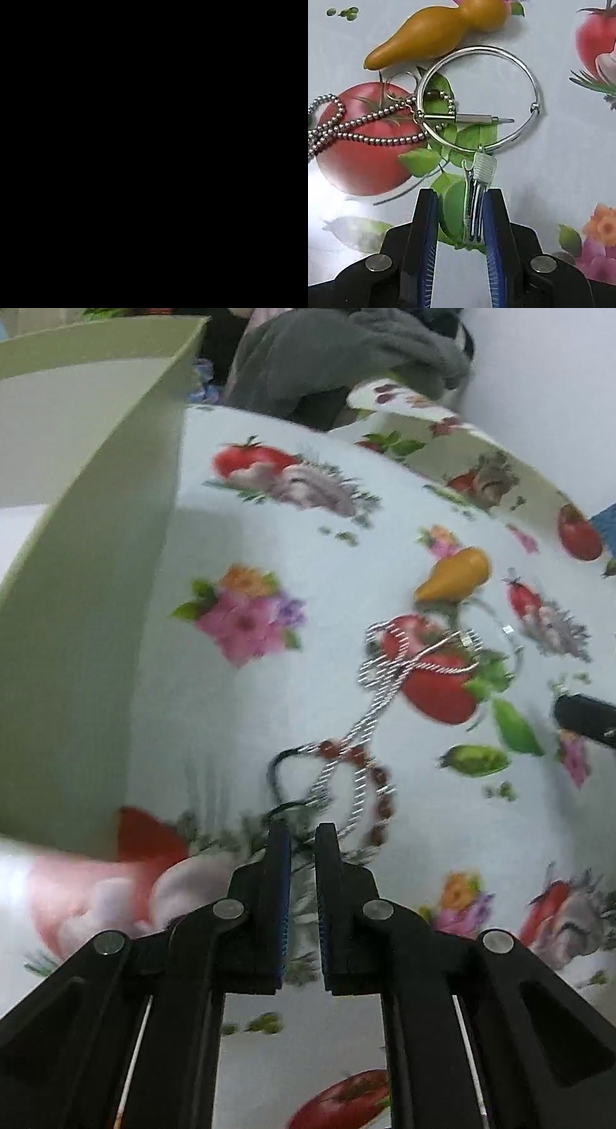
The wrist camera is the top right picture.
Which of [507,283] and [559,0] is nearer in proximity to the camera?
[507,283]

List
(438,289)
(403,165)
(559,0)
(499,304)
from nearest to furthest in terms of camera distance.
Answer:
(499,304)
(438,289)
(403,165)
(559,0)

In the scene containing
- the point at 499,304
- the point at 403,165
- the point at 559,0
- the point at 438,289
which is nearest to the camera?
the point at 499,304

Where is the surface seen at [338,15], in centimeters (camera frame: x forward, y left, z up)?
(21.0, 8.7, 9.5)

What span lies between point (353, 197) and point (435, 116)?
0.205ft

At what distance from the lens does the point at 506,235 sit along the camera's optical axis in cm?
9.6

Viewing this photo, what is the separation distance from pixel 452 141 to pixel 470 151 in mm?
12

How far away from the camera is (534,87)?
18.3cm

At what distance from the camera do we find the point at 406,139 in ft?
0.590

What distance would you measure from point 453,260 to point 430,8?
13.5 cm

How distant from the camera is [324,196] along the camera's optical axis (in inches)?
6.85

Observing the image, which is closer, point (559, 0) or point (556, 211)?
point (556, 211)

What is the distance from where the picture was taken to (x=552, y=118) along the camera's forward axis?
0.177m

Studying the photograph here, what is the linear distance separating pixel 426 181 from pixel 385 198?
0.023 metres

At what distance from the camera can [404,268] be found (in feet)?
0.276

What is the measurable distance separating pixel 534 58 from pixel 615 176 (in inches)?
3.22

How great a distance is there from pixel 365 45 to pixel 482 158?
0.345 feet

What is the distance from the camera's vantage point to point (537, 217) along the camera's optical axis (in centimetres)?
16.2

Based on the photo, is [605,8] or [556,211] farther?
[605,8]

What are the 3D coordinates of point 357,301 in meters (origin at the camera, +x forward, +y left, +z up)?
(0.071, 0.024, -0.035)

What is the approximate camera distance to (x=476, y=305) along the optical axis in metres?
0.152

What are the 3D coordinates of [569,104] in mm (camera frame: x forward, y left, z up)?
(178, -59, 27)

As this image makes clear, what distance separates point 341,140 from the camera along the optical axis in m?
0.183
